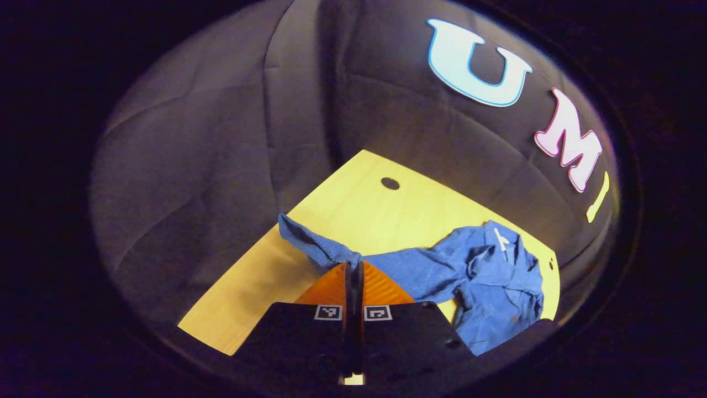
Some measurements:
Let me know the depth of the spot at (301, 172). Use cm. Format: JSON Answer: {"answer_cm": 77.8}
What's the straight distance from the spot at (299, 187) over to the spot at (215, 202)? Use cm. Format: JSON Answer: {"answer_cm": 41.4}
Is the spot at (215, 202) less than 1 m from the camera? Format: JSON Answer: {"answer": true}
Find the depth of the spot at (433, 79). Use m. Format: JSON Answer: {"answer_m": 0.338}
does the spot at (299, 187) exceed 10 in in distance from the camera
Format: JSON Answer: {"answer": true}
